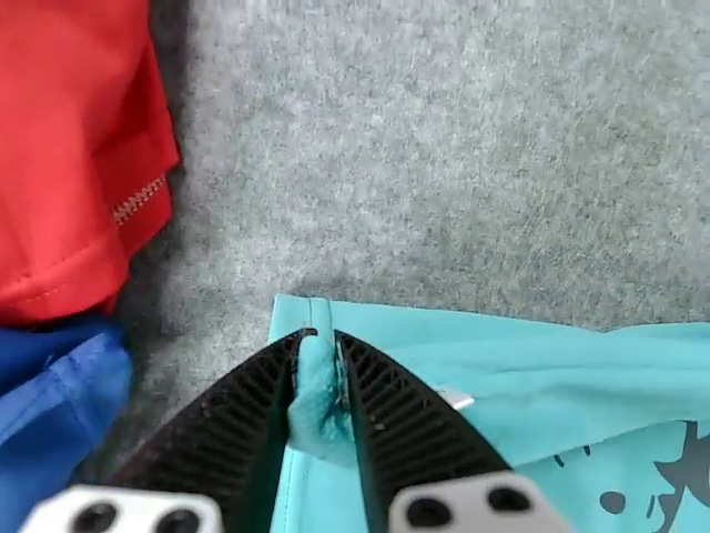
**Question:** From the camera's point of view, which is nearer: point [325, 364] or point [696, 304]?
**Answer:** Point [325, 364].

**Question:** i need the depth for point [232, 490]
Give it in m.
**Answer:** Around 0.081 m.

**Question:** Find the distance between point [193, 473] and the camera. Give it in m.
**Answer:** Around 0.083 m.

